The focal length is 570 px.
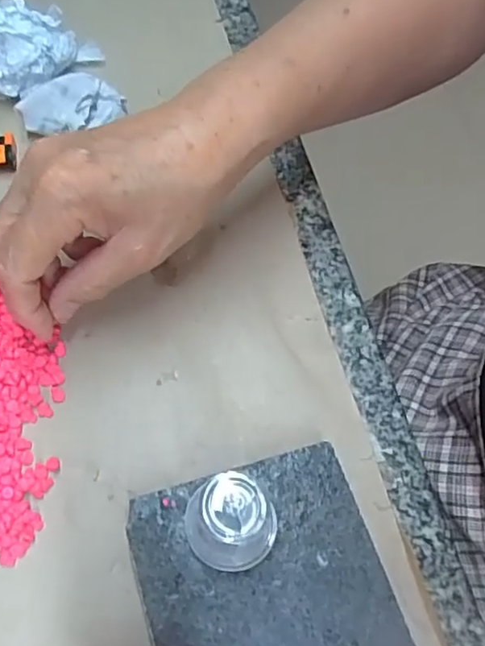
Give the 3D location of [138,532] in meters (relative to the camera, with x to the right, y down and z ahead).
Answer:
(-0.045, 0.090, 0.237)

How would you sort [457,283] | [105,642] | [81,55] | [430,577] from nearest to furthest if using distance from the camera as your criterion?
[105,642], [430,577], [81,55], [457,283]

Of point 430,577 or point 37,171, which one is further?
point 430,577

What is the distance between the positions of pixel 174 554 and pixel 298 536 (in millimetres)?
53

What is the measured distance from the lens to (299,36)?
0.909 feet

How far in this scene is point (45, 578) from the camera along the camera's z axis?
24.0 centimetres

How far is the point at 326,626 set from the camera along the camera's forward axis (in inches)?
8.87

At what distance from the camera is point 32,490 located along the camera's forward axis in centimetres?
25.3

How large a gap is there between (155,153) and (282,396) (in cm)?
13.2

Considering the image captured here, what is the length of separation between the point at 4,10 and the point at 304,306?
0.888ft

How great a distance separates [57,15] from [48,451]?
29.2cm

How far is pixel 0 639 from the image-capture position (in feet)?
0.742

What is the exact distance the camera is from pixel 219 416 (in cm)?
28.5

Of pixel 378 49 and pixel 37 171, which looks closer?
pixel 37 171

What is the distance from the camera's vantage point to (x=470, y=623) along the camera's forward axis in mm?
253

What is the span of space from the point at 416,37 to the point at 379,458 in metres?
0.211

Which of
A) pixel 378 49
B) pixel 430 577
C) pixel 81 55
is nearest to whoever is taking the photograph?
pixel 430 577

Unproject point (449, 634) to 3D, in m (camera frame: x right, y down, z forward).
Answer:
(0.088, 0.134, 0.251)

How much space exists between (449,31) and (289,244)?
0.132m

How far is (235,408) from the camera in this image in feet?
0.942

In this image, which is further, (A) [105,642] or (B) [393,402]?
(B) [393,402]

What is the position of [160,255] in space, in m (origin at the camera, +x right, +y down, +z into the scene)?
(-0.038, -0.030, 0.258)

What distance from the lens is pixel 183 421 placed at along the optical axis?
11.08 inches
